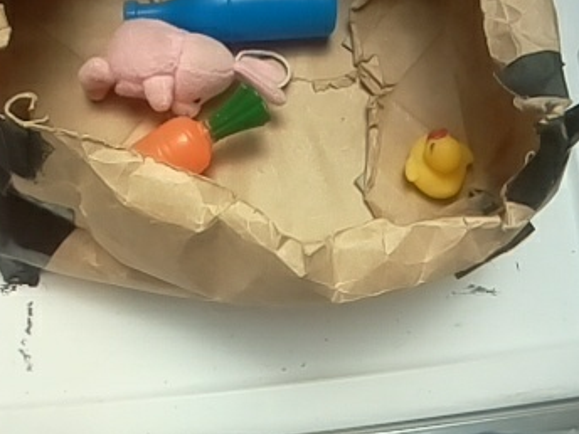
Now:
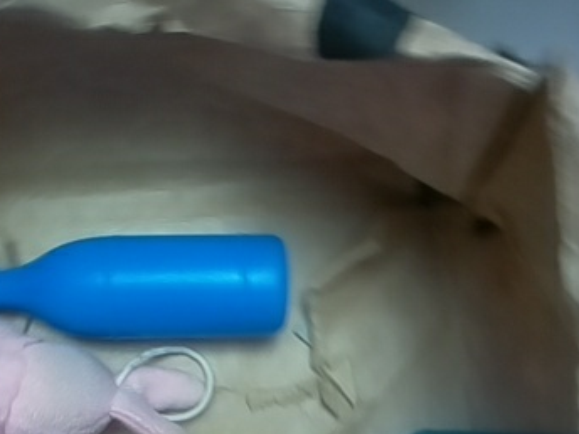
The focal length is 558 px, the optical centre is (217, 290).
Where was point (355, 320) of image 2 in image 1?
[381, 32]
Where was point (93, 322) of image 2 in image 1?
[219, 24]
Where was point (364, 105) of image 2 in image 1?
out of view
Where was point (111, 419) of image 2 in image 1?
[235, 72]
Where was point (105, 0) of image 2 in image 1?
out of view
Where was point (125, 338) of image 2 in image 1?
[237, 41]
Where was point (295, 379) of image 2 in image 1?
[343, 71]
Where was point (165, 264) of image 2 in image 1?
out of view
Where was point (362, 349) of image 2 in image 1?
[386, 50]
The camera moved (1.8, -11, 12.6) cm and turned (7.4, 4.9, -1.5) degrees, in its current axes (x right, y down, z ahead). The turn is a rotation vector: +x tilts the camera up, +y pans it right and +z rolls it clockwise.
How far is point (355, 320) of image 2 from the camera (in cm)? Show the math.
In image 1: (381, 32)
Lens distortion: too large to triangulate
Depth: about 19.7 cm
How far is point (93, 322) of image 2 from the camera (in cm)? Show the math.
In image 1: (219, 24)
Lens distortion: small
Without the rotation = (219, 24) rotated by (-7.4, -4.9, 1.5) degrees = (178, 107)
Shift in y = 107 - 322 = -215 px
Pixels from centre = 107 - 290 = -183 px
Depth = (focal length * move down - pixels from centre * move ahead) / shift = (558 * (-11) - (-183) * 12.6) / (-215) = (-6138 - (-2305.8)) / (-215) = -3832.2 / (-215) = 17.8 cm
